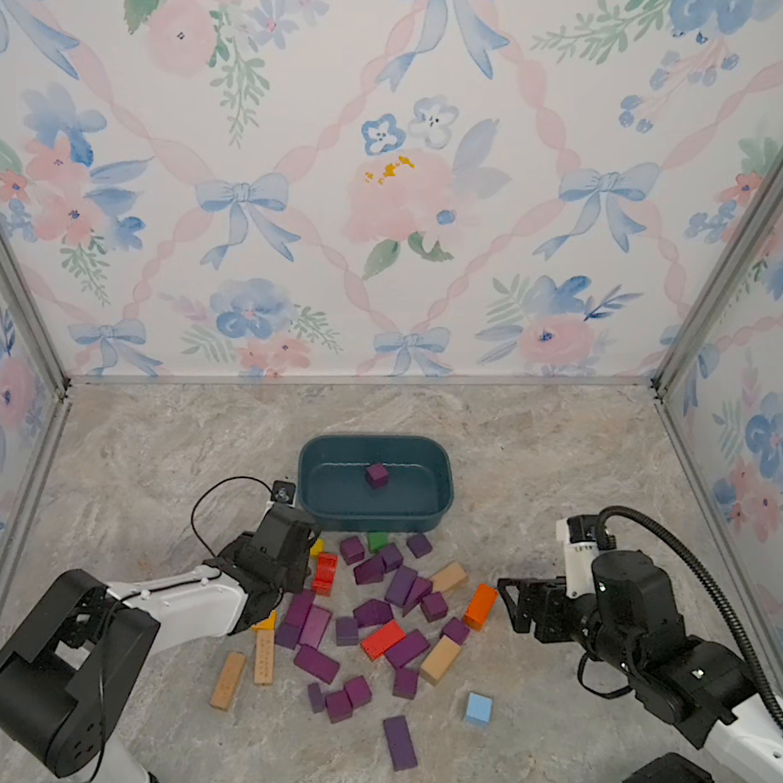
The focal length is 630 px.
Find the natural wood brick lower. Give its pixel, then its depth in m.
(442, 657), 0.874 m
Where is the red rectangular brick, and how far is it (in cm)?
(376, 644), 89.9 cm
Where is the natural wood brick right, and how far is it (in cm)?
(453, 576), 96.3 cm
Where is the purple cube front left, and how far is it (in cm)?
(339, 706), 83.9 cm
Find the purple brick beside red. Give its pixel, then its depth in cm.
(402, 654), 89.5 cm
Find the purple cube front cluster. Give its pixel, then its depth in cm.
(358, 690), 84.3 cm
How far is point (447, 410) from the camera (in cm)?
119.5
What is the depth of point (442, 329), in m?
1.177
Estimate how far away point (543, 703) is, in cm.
85.9
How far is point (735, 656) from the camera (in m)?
0.565
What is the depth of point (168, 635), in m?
0.504
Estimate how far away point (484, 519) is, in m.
1.040
